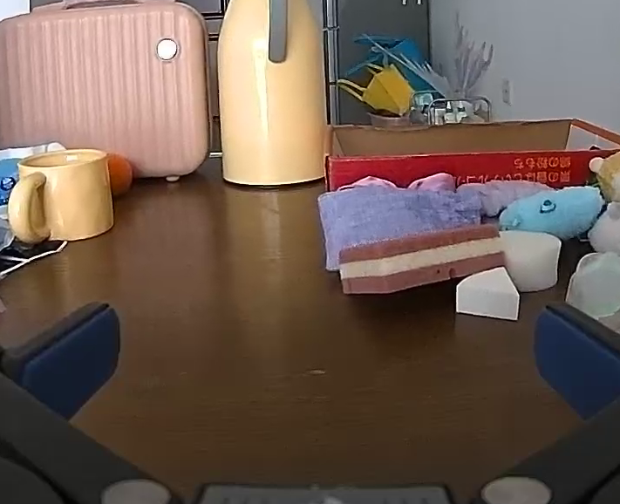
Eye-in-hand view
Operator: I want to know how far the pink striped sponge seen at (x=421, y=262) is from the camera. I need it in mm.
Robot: about 427 mm
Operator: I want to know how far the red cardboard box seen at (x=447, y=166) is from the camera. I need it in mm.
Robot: about 598 mm
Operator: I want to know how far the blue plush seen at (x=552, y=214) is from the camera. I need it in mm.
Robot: about 483 mm
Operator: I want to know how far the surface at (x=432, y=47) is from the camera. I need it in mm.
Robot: about 3266 mm
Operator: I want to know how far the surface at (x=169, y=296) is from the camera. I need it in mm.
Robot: about 485 mm
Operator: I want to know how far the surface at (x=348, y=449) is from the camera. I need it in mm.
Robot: about 299 mm
